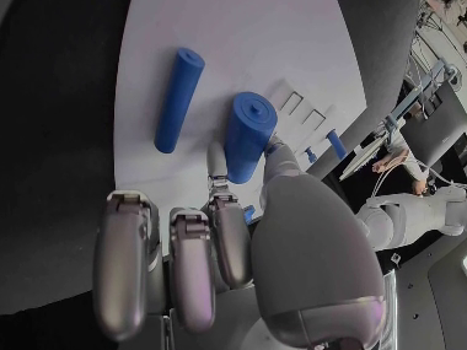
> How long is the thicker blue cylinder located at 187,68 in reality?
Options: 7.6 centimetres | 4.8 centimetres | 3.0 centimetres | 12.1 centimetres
4.8 centimetres
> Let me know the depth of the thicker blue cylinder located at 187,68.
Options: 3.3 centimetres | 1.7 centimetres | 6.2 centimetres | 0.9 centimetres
6.2 centimetres
